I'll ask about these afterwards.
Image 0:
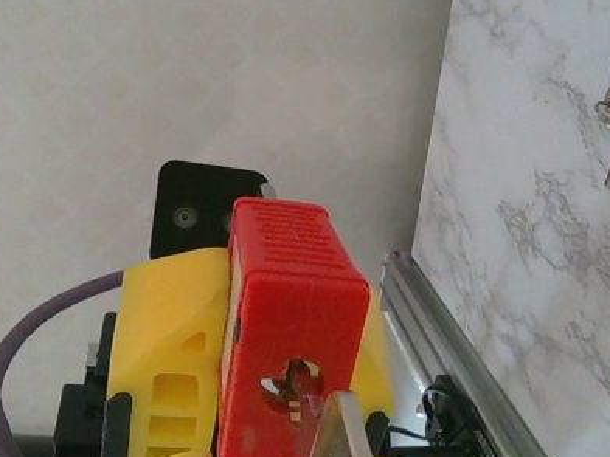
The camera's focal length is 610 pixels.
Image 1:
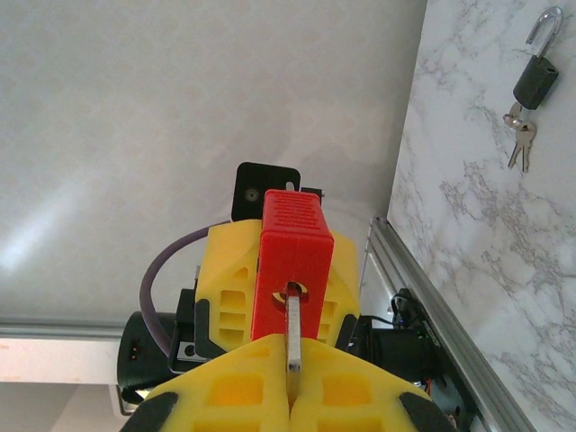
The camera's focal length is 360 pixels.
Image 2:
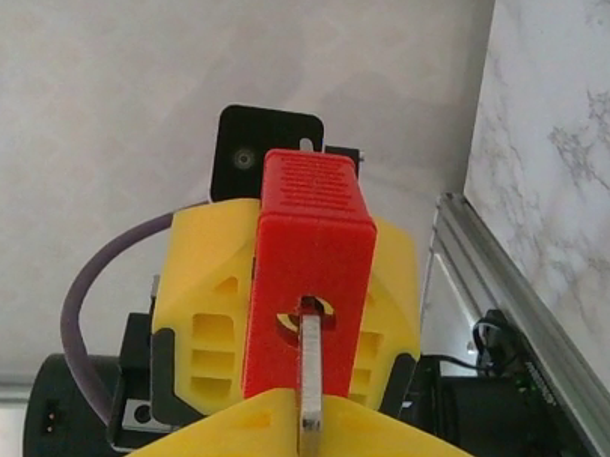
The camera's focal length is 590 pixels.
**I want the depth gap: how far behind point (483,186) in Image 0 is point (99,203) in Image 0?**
by 0.174 meters

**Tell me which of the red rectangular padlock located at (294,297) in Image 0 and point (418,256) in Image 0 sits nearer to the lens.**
The red rectangular padlock located at (294,297) in Image 0.

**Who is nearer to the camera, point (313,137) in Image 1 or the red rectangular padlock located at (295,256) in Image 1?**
Looks like the red rectangular padlock located at (295,256) in Image 1.

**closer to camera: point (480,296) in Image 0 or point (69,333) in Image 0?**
Looks like point (480,296) in Image 0.

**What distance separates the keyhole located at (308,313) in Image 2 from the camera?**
0.110 meters, roughly.

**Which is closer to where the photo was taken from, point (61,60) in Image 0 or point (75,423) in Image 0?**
Point (75,423) in Image 0 is closer to the camera.

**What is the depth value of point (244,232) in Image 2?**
Estimated at 0.135 meters.

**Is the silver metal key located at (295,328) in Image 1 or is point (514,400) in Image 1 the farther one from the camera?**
I'd go with point (514,400) in Image 1.

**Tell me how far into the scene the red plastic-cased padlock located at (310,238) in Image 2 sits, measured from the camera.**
Approximately 0.106 meters.

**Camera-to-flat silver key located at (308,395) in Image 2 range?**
Close to 0.079 meters.

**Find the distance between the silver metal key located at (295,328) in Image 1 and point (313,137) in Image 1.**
0.574 meters or so.

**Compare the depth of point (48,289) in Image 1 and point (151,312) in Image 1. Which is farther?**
Point (48,289) in Image 1 is further away.

